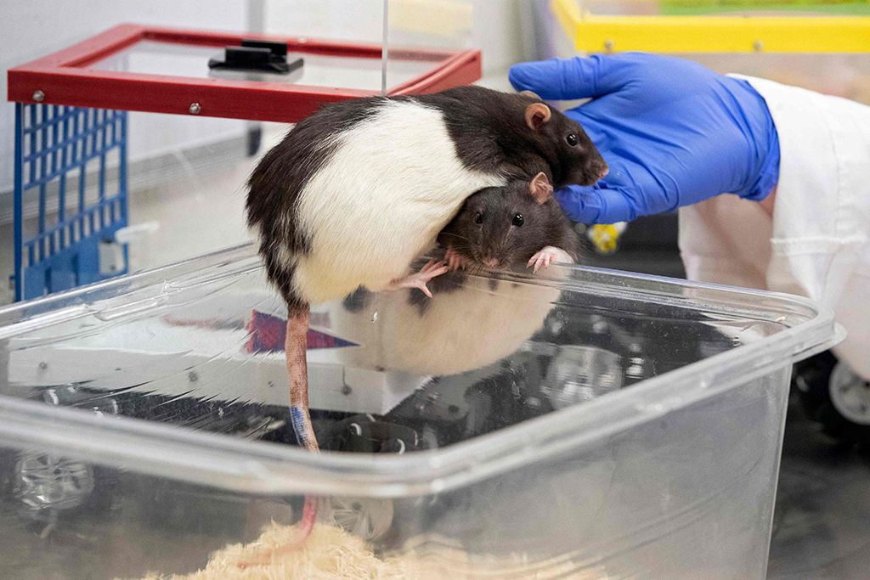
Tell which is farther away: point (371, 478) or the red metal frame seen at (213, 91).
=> My answer is the red metal frame seen at (213, 91).
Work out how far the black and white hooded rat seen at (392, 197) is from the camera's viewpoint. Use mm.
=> It's roughly 689 mm from the lens.
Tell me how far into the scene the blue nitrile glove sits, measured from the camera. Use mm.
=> 853 mm.
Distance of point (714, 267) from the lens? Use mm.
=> 951 mm, roughly.
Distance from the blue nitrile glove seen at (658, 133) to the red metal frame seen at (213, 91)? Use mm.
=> About 294 mm apart.
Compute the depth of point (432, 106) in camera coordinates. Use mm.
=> Close to 728 mm.
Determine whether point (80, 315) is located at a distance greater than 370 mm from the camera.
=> yes
